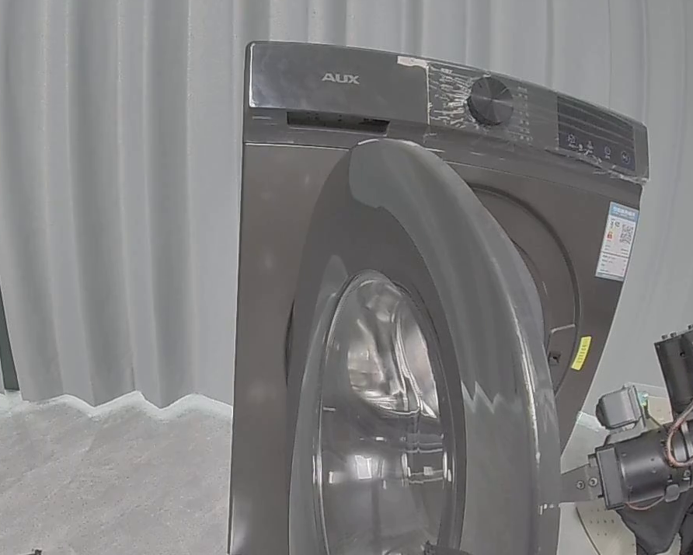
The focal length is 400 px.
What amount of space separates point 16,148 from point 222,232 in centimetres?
60.7

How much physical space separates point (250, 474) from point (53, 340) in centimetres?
81.0

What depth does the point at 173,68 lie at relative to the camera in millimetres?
916

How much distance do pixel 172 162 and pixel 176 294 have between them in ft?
1.15

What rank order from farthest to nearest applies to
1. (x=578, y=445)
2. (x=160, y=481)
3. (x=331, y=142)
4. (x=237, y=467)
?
(x=578, y=445) → (x=160, y=481) → (x=237, y=467) → (x=331, y=142)

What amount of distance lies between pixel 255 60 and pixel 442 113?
0.23 metres

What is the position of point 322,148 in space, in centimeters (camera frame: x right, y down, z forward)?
(-2.4, -15.4, 48.8)

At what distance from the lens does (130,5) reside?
2.723 ft

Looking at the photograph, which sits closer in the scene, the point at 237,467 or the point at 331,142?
the point at 331,142

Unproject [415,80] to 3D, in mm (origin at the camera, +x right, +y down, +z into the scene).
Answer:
(91, -237, 491)

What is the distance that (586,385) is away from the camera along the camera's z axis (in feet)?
2.14

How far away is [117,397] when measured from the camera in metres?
1.05

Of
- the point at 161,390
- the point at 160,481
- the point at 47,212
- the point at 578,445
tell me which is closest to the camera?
the point at 160,481

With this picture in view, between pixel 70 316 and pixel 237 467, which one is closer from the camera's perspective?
pixel 237 467

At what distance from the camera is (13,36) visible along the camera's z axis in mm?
755

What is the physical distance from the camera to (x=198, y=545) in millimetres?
636

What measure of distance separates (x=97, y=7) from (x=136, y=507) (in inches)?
48.37

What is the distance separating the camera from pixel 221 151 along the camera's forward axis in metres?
0.97

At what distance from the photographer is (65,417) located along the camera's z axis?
93.2 cm

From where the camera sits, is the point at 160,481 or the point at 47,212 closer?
the point at 160,481

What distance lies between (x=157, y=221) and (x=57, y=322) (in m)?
0.43

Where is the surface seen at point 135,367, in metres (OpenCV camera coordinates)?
(-0.606, 0.253, 1.046)

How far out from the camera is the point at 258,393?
21.42 inches
